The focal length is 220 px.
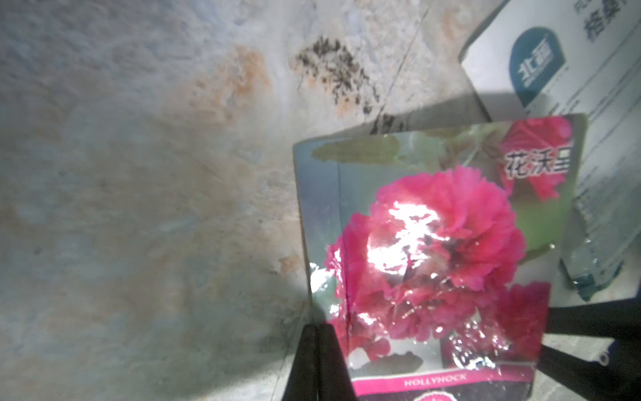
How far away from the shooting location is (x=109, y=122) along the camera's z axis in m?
0.065

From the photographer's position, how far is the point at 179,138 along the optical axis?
71mm

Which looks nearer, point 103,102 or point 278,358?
point 103,102

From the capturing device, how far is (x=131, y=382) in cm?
8.4

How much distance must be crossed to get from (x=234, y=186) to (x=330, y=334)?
0.205 ft

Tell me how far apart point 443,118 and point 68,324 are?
0.152m

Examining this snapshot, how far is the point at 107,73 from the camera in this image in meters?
0.062

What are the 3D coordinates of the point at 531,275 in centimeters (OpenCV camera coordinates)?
(9.3, 2.8, 9.7)

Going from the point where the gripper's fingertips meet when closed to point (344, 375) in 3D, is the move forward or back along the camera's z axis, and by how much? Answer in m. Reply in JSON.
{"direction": "back", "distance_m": 0.029}

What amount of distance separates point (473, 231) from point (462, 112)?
0.047m

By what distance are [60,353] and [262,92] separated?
0.106 m

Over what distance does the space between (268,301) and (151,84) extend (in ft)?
0.261

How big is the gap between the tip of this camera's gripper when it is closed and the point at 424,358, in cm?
5.3

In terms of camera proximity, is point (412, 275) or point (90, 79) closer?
point (90, 79)

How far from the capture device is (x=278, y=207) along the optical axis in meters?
0.084

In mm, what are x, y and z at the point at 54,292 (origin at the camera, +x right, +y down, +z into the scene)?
(-82, 26, 70)

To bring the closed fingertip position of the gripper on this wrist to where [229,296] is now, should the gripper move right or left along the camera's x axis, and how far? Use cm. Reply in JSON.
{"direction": "left", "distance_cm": 3.4}

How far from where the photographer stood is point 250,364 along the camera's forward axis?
95mm

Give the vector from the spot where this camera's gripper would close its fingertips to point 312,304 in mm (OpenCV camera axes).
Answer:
(-2, -11, 0)

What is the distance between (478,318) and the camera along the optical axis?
10.1 cm

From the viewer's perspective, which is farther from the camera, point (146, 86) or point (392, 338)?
point (392, 338)

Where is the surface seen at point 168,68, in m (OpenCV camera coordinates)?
(-0.044, -0.038, 0.066)

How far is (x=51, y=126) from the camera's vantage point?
6.1 cm

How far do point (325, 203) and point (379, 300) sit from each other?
46 mm

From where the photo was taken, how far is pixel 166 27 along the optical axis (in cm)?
6.5
